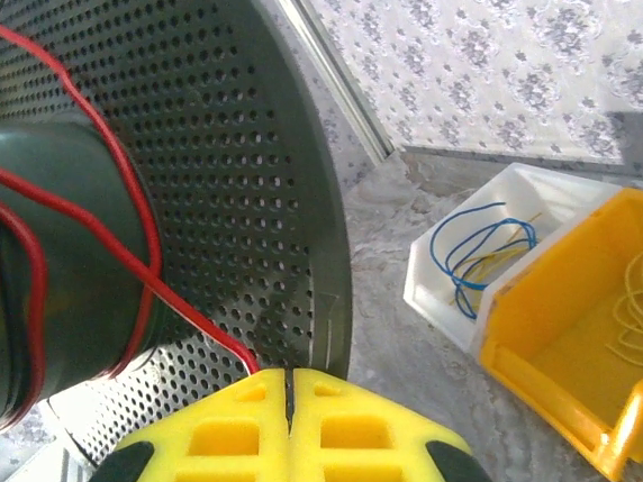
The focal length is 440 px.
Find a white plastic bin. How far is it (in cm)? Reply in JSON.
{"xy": [435, 278], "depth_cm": 46.4}
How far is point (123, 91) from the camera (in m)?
0.126
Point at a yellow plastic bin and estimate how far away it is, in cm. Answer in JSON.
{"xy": [553, 307], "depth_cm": 35.8}
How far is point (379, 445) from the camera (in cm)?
7.2
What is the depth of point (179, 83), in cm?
11.3
